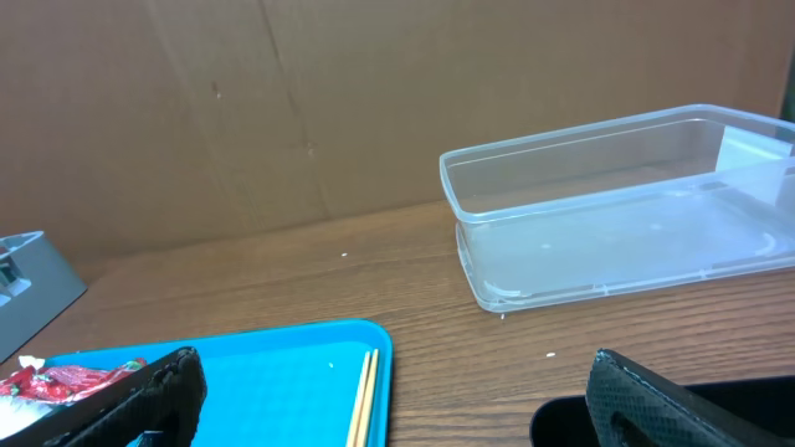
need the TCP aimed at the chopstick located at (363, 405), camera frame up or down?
In the picture, down.
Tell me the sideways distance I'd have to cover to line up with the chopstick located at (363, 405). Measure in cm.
Probably 2.4 cm to the left.
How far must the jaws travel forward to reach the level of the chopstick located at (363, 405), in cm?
14.7 cm in the pointing direction.
